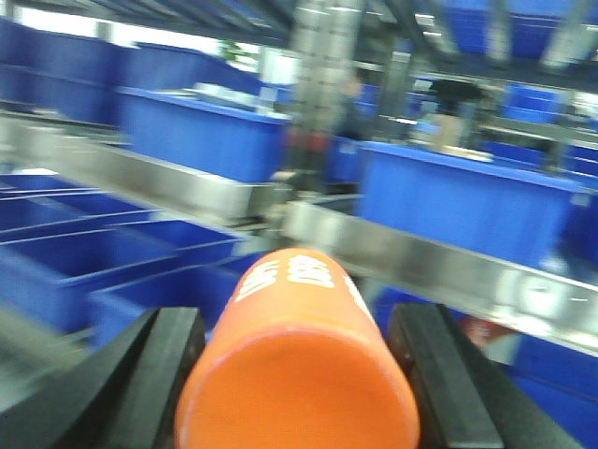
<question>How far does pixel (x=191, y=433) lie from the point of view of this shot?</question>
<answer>Roughly 3.4 inches.</answer>
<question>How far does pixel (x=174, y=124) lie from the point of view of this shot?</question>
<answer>Roughly 43.4 inches.</answer>
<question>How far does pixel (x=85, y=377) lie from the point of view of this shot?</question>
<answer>Roughly 3.2 inches.</answer>
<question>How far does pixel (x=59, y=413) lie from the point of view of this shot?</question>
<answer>Roughly 2.8 inches.</answer>
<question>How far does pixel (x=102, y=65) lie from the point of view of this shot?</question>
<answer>Roughly 58.6 inches.</answer>
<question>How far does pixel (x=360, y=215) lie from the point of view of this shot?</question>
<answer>Roughly 35.1 inches.</answer>
